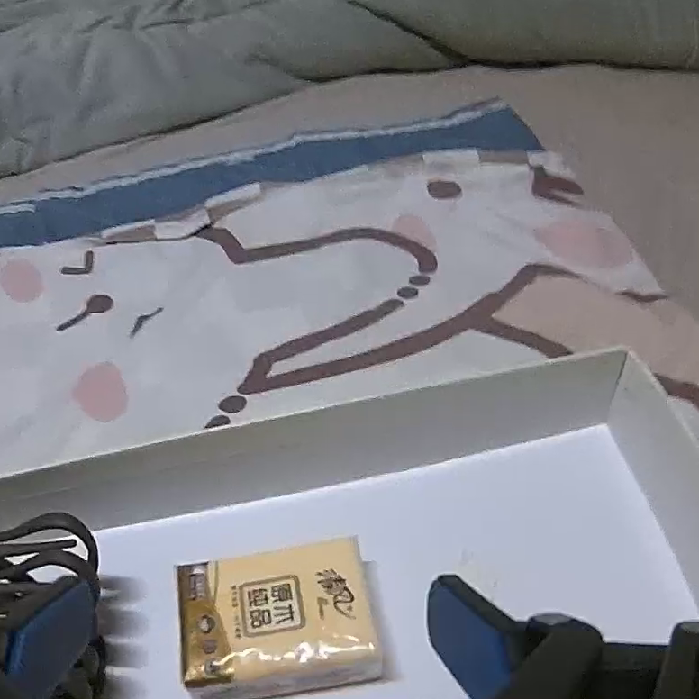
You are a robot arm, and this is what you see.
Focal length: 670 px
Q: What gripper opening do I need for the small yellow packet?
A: 2.8 inches
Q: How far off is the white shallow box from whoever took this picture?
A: 11.4 inches
